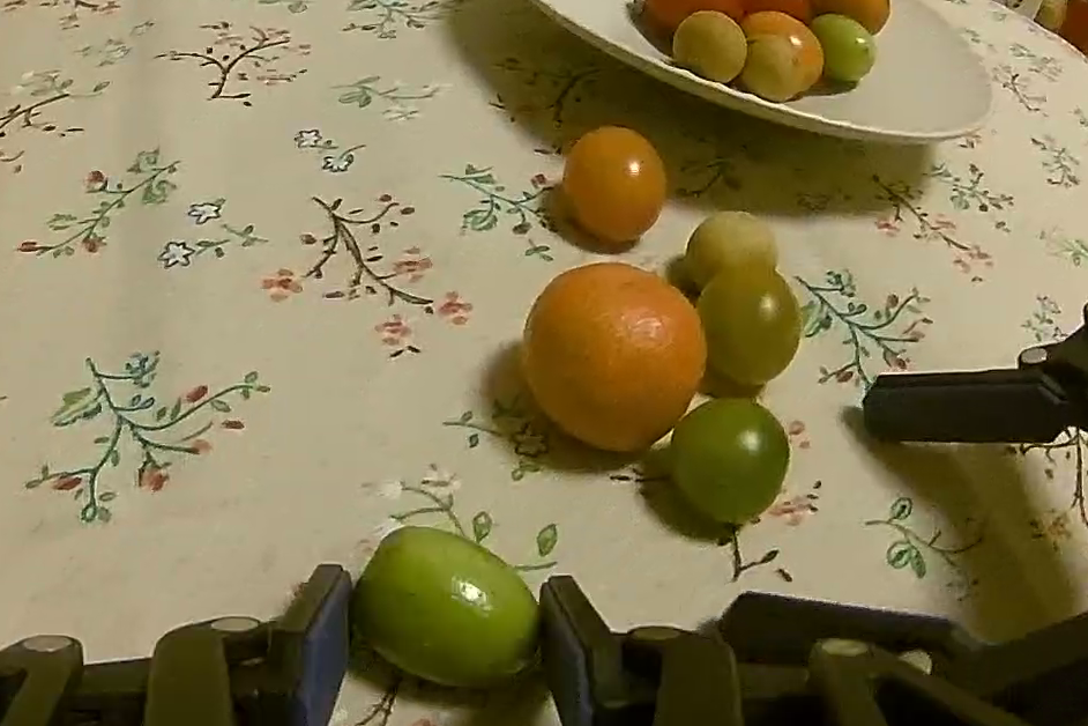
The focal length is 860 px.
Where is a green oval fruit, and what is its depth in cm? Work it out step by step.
Pixel: (448, 606)
Opposite edges: (411, 678), (490, 552)
Size in pixels = √((490 - 411)² + (678 - 552)²) = 149 px
Real size ≈ 2.6 cm
Distance from the camera = focal length · real size / size in pixels = 860 · 2.6 / 149 = 15.0 cm
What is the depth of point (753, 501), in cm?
17.6
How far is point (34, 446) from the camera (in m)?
0.177
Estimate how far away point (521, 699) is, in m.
0.156
